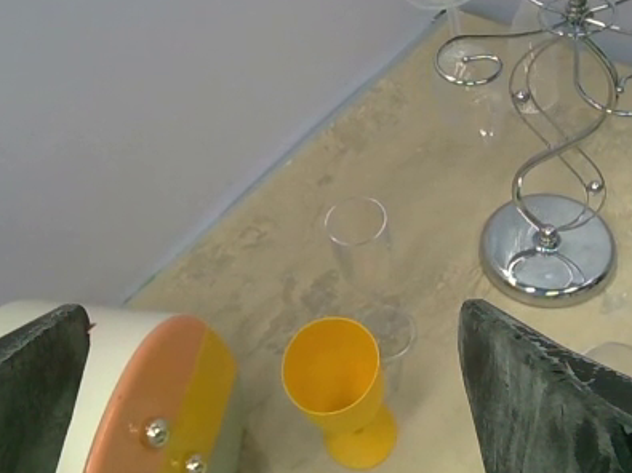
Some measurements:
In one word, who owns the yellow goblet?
Unknown
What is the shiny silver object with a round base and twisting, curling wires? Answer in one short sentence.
It looks like a metal rack or stand for hanging stemmed glasses.
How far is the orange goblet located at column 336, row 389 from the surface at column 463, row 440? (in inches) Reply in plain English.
The segment joining the orange goblet located at column 336, row 389 and the surface at column 463, row 440 has a length of 5.6 inches.
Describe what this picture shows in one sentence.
Between two dark gripper fingers, a yellow goblet and a clear stemmed glass stand on a mottled beige surface, with a curly silver metal stand holding clear glasses nearby and a white, orange and yellow object at the lower left.
